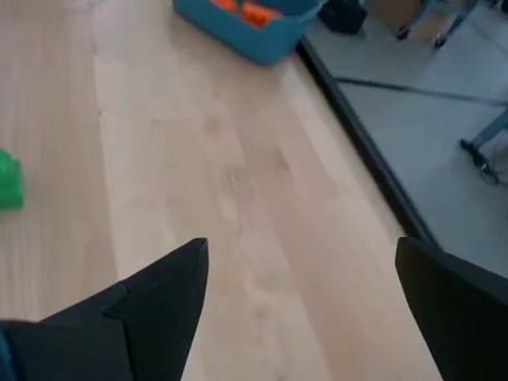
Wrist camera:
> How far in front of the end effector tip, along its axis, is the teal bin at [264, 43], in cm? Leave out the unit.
40.1
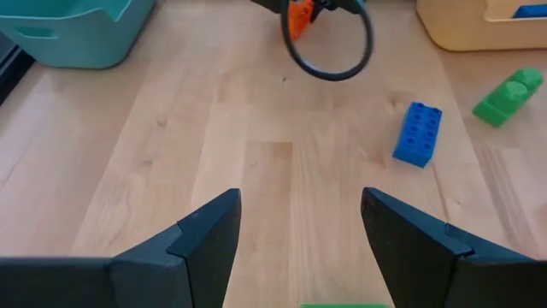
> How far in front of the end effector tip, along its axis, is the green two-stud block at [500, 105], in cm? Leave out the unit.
18.6
